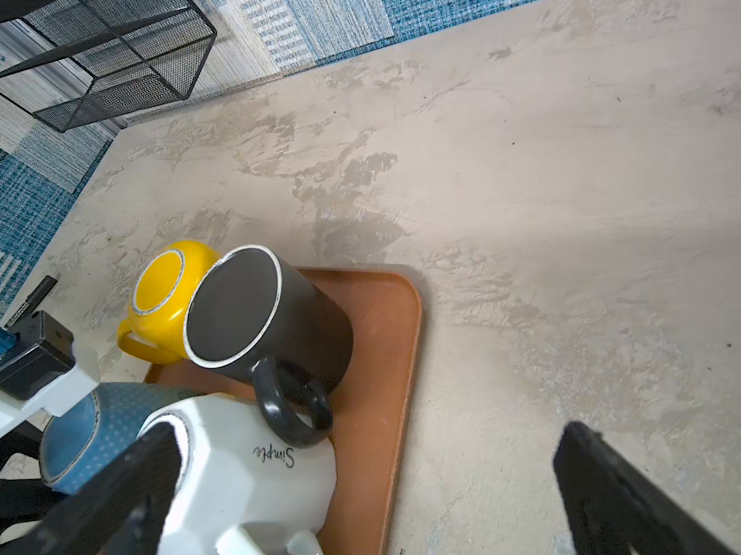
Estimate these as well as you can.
> Suppose a detector swapped the horizontal pixel positions of the mug at (266, 329) and the yellow cup at (151, 331), with x growing rightward. Would the x-value it gives the mug at (266, 329) be too small or too large?
Too small.
> When the yellow cup at (151, 331) is pulled away from the mug at (266, 329), which side of the yellow cup at (151, 331) goes last, left or right?
Right.
